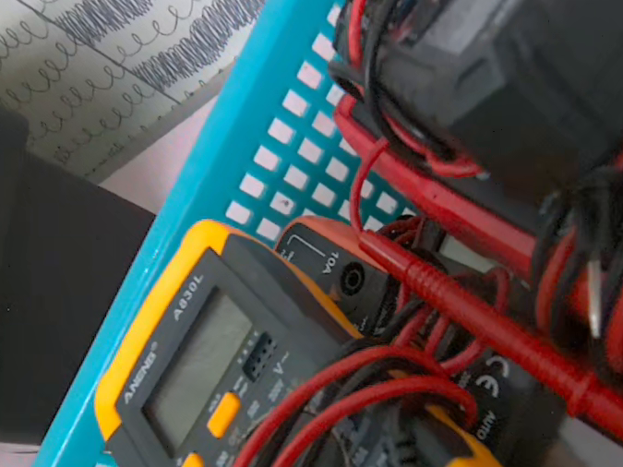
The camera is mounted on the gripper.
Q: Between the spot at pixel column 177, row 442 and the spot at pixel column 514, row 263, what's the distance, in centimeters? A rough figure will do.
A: Best guess: 10 cm.
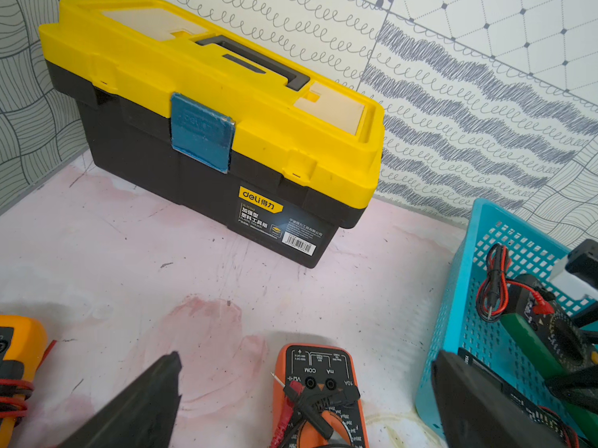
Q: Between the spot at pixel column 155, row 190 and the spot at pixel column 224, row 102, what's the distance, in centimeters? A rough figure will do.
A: Best guess: 17 cm.
